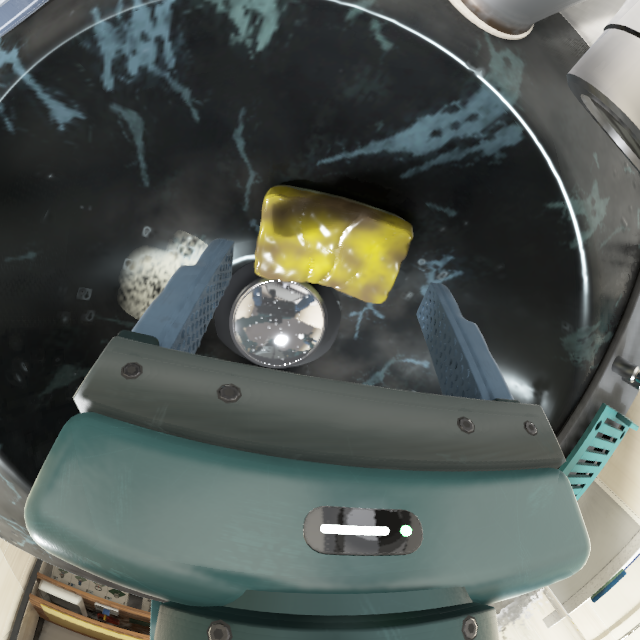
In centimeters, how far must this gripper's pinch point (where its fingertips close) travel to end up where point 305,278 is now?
4.4

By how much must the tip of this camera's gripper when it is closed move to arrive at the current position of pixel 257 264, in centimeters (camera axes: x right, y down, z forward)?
(-4.1, -1.2, 3.2)

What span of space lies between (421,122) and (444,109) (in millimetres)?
13

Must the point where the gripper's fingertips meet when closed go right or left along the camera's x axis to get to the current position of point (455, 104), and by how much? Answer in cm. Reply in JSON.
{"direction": "right", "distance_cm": 5.2}

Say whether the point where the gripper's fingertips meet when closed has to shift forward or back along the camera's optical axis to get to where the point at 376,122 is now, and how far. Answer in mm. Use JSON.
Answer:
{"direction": "back", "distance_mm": 19}

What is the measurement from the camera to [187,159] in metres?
0.14

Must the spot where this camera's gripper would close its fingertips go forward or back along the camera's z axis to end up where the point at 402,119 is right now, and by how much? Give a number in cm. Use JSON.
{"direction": "back", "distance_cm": 2.4}

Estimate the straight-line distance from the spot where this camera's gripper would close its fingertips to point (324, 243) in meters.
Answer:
0.03

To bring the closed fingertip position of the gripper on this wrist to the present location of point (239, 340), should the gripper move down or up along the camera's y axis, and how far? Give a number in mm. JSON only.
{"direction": "down", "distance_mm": 33}

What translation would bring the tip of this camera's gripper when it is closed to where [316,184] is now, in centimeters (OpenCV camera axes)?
(-0.7, -5.5, 1.9)

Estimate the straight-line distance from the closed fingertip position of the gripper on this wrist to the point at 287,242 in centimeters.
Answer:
4.1

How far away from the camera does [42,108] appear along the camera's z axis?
0.08 metres

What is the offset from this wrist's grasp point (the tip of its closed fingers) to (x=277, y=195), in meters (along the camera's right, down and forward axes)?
(-0.027, -0.044, 0.005)

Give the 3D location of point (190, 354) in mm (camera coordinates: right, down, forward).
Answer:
(-27, 7, 65)

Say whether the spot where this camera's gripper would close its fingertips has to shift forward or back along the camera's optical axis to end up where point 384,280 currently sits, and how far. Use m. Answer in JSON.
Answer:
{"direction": "forward", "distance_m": 0.035}

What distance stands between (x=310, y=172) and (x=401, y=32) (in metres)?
0.09

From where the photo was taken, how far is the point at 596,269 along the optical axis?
131 millimetres

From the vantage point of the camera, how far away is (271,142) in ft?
0.48

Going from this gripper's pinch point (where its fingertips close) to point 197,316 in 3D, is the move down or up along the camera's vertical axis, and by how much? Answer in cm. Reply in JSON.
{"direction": "down", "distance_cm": 1.8}

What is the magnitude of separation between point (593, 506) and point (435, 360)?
674 millimetres
